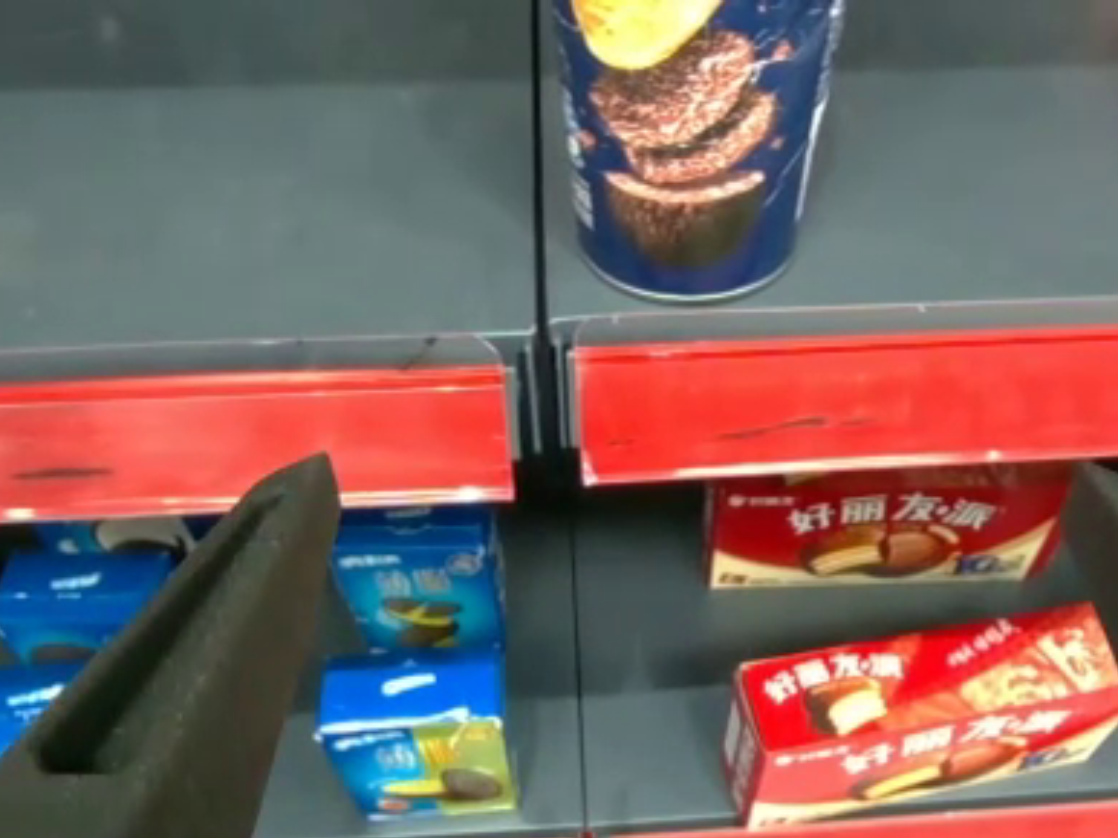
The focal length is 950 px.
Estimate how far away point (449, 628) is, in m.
0.61
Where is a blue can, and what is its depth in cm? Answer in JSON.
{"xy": [691, 73], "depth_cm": 21.4}
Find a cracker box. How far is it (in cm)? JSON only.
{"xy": [885, 720], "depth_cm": 50.5}
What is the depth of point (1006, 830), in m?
0.60
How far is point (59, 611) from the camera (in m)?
0.55
